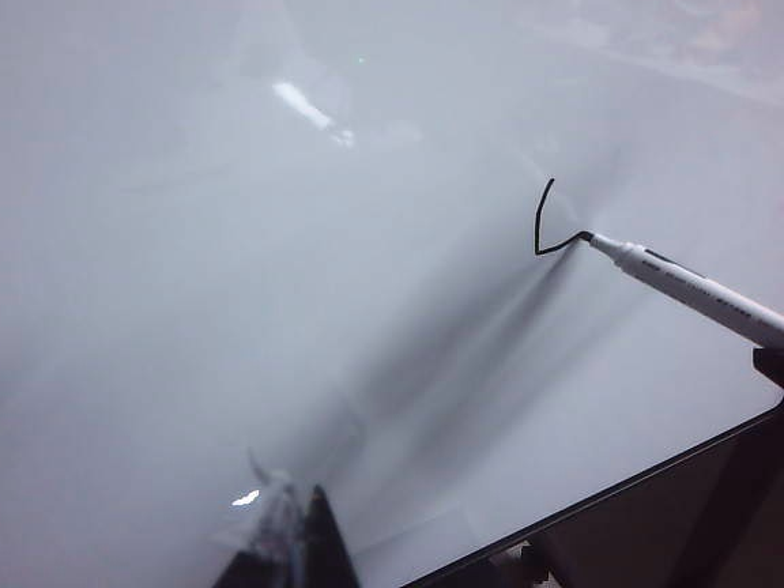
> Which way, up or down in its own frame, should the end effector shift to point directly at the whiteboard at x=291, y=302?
down
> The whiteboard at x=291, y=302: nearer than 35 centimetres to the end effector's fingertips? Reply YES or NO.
YES
